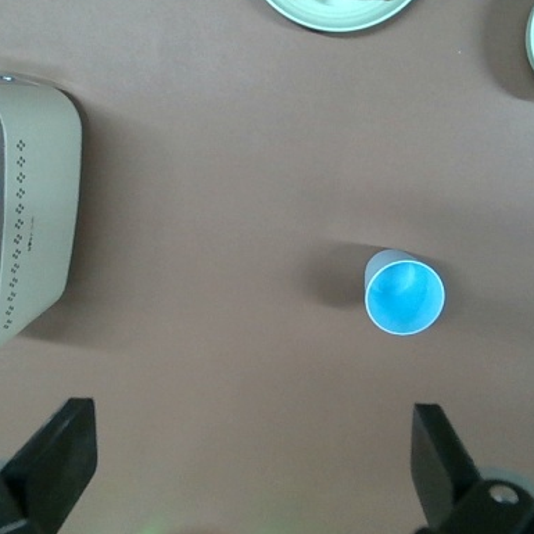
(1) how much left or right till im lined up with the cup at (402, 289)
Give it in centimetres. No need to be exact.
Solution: Something like 13 cm right.
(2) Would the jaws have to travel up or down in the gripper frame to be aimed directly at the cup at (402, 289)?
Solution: The gripper should go down.
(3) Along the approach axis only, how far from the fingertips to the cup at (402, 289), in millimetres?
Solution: Close to 424 mm.
